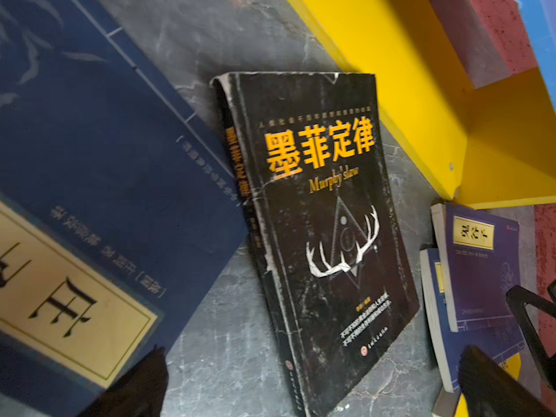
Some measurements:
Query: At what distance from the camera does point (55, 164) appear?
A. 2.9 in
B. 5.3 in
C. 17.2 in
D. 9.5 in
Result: B
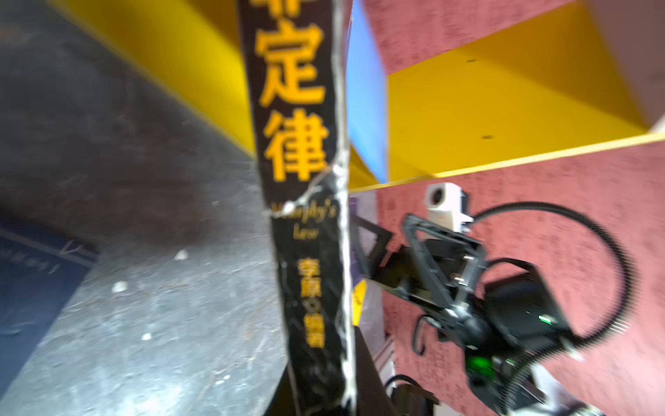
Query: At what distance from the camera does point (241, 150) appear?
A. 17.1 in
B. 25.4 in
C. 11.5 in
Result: C
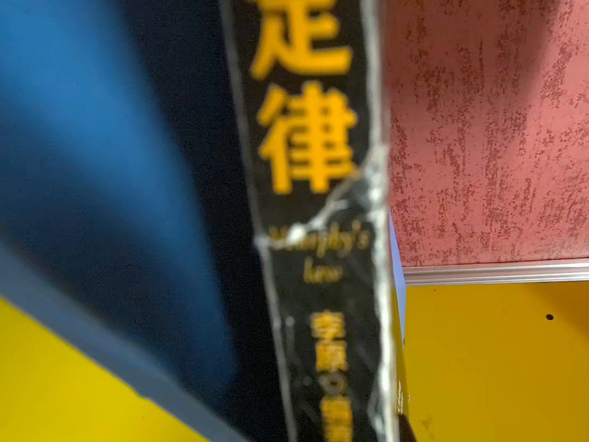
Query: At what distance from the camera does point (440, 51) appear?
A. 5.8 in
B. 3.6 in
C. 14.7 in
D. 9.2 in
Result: C
